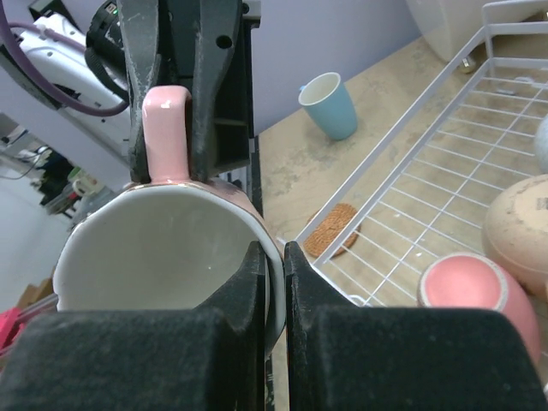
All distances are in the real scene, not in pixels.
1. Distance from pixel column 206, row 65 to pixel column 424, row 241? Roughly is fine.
Roughly 373 mm
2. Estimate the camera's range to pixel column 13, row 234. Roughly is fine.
Roughly 2463 mm
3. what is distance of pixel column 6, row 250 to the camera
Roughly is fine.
Roughly 2383 mm
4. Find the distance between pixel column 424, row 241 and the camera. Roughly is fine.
Roughly 434 mm
